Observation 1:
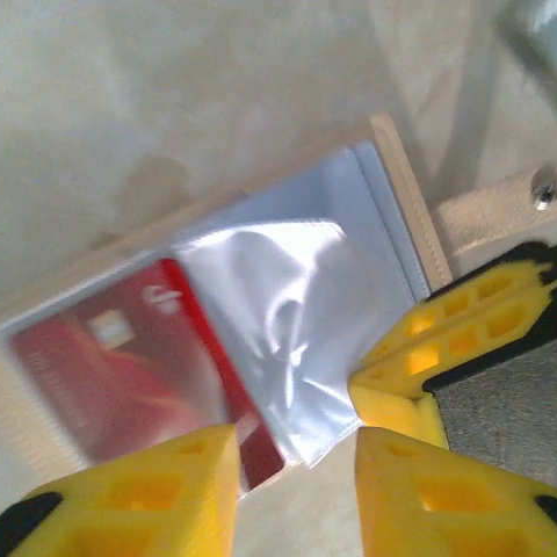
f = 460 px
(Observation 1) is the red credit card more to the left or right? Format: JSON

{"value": "left"}

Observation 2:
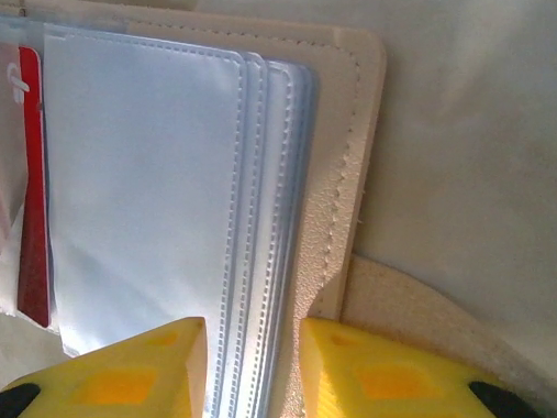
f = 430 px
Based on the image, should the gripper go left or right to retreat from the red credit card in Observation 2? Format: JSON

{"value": "right"}

